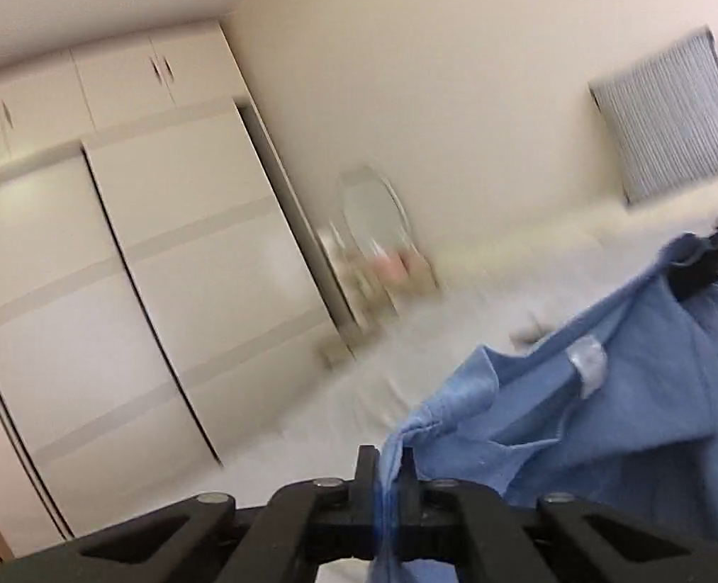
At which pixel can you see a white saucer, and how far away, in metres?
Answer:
Not in this picture
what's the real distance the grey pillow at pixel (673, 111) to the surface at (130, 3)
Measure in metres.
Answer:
2.43
